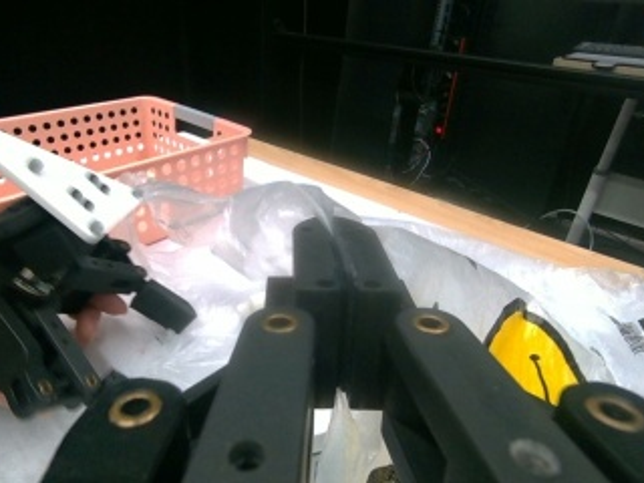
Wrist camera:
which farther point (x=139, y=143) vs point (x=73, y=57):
point (x=73, y=57)
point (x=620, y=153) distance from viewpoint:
143 cm
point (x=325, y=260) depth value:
9 cm
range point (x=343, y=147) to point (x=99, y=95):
85 cm
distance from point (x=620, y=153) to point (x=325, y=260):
165 cm
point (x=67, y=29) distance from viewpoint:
112 cm
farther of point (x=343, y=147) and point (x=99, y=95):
point (x=343, y=147)
